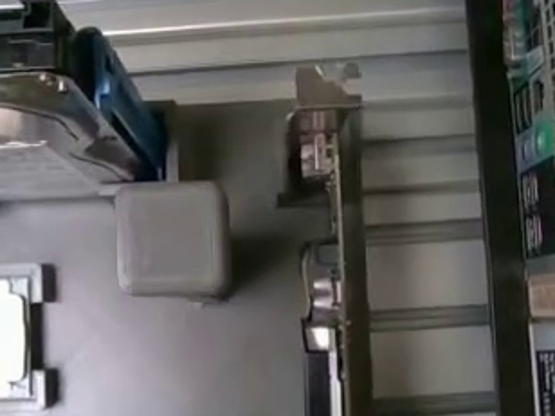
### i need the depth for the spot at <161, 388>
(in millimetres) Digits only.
310

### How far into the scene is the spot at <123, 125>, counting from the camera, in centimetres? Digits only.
23.1

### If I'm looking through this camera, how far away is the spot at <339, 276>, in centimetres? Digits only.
24.2

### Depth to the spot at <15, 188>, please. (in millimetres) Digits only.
284

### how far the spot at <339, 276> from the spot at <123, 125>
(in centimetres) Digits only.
8.8

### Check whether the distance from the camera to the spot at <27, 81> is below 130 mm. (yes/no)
No.

